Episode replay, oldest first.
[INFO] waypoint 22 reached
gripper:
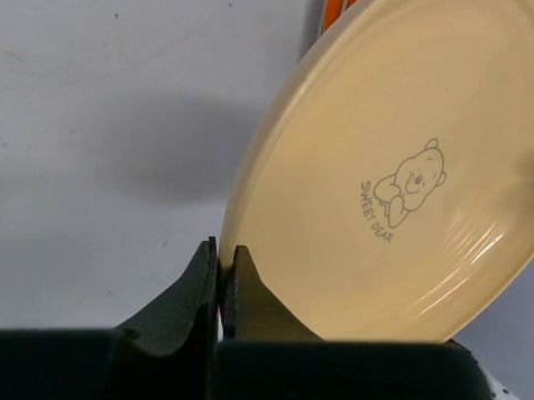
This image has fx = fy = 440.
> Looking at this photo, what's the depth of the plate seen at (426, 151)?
Along the camera's viewing axis, the plate seen at (426, 151) is 18.7 cm out.
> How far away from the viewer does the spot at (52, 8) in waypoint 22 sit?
Relative to the camera, the spot at (52, 8) in waypoint 22 sits at a depth of 26.9 cm.
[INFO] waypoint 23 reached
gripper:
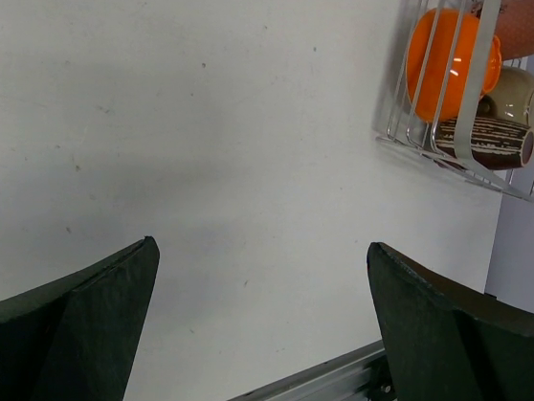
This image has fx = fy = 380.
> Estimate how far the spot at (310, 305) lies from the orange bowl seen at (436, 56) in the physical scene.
From the orange bowl seen at (436, 56) to the spot at (310, 305) it is 27.3 cm.
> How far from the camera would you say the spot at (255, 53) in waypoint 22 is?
The range from the camera to the spot at (255, 53) in waypoint 22 is 40.8 cm.
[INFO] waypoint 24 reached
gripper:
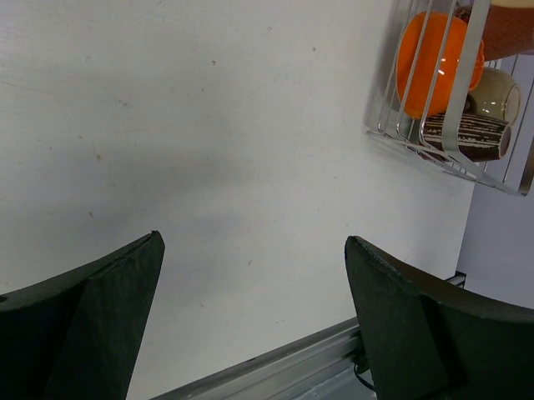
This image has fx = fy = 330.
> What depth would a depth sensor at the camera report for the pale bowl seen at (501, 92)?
Looking through the camera, the pale bowl seen at (501, 92) is about 41.3 cm away.
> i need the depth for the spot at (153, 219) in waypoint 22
The spot at (153, 219) in waypoint 22 has a depth from the camera of 35.4 cm.
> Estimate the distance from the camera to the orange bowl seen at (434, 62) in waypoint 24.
The estimated depth of the orange bowl seen at (434, 62) in waypoint 24 from the camera is 33.1 cm.
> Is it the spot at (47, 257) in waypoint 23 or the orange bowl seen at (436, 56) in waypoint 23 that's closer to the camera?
The nearer to the camera, of the spot at (47, 257) in waypoint 23 and the orange bowl seen at (436, 56) in waypoint 23, is the spot at (47, 257) in waypoint 23.
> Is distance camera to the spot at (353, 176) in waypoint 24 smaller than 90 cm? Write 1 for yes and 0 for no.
1
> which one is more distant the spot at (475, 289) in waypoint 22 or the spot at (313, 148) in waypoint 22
As for the spot at (475, 289) in waypoint 22 and the spot at (313, 148) in waypoint 22, the farther away is the spot at (475, 289) in waypoint 22.
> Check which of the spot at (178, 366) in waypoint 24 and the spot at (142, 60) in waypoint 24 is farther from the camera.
Comparing the spot at (142, 60) in waypoint 24 and the spot at (178, 366) in waypoint 24, the more distant object is the spot at (178, 366) in waypoint 24.
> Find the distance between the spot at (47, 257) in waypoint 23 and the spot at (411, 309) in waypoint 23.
The estimated distance from the spot at (411, 309) in waypoint 23 to the spot at (47, 257) in waypoint 23 is 21.3 cm.
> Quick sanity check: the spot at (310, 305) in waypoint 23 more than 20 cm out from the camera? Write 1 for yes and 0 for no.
1
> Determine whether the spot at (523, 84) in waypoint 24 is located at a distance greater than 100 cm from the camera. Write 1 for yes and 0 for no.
0
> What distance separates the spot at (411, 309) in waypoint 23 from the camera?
The z-distance from the camera to the spot at (411, 309) in waypoint 23 is 9.9 cm.
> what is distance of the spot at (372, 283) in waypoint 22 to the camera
Measured from the camera, the spot at (372, 283) in waypoint 22 is 21.3 cm away.
